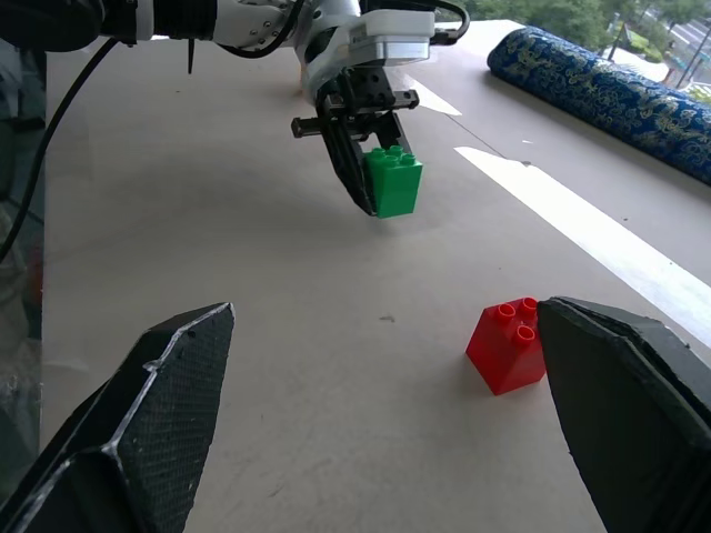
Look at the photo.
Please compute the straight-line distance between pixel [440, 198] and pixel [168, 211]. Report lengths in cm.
20.8 cm
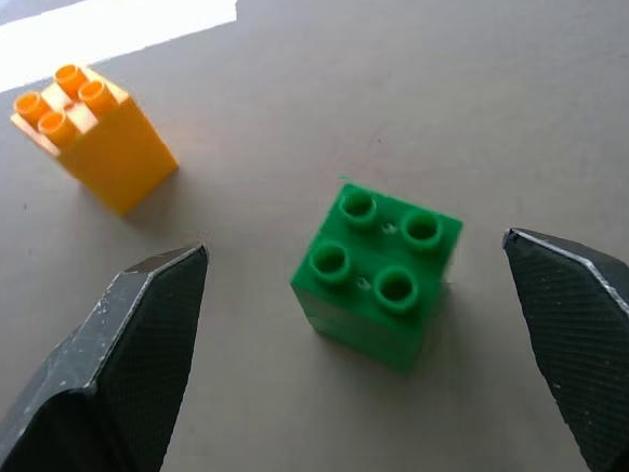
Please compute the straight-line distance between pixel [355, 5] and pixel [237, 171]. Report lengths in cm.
10.6 cm
